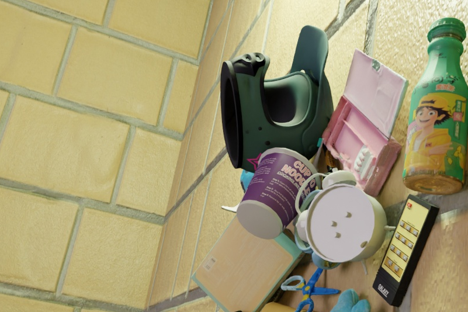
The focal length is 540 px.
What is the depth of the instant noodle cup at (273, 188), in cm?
91.6
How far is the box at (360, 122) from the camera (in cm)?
83.9
